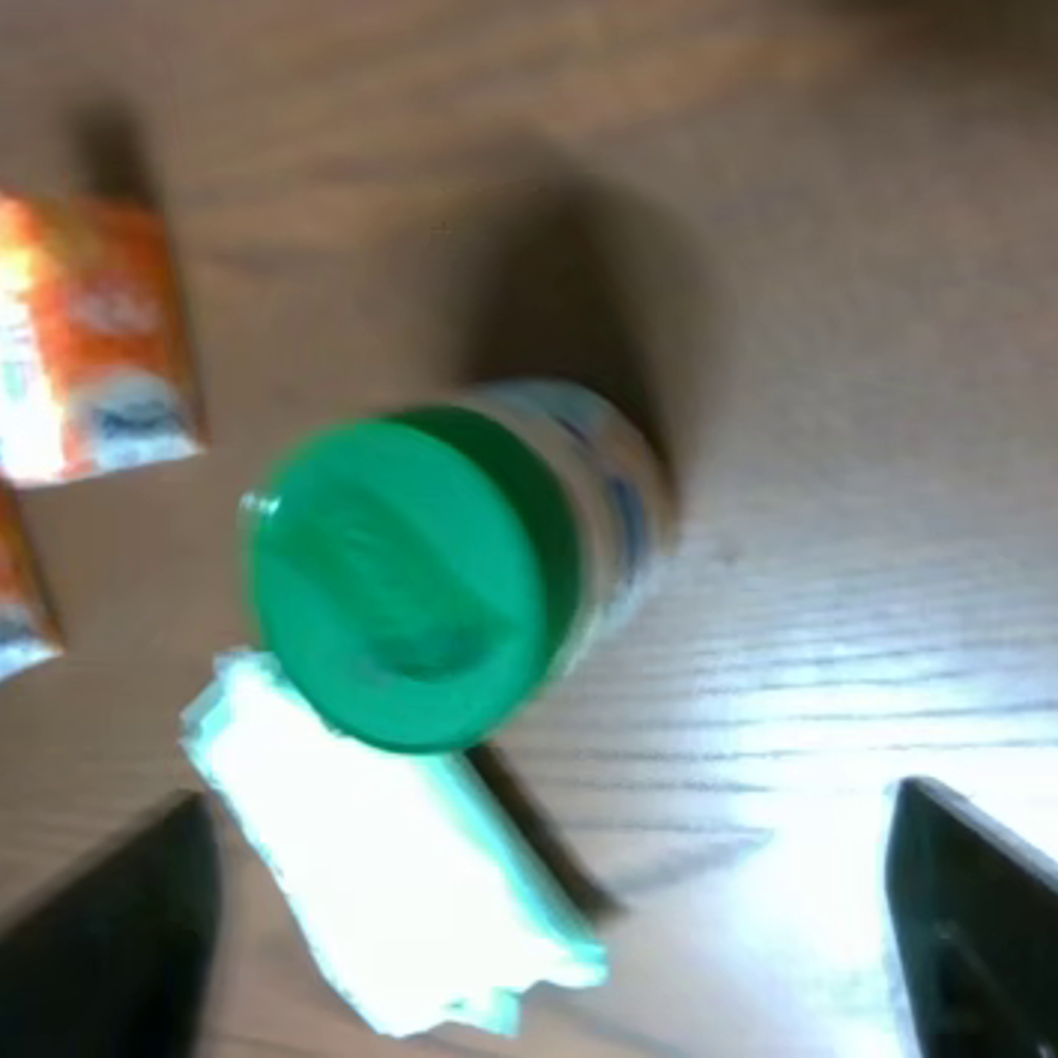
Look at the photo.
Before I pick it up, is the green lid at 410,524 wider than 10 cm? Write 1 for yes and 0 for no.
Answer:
0
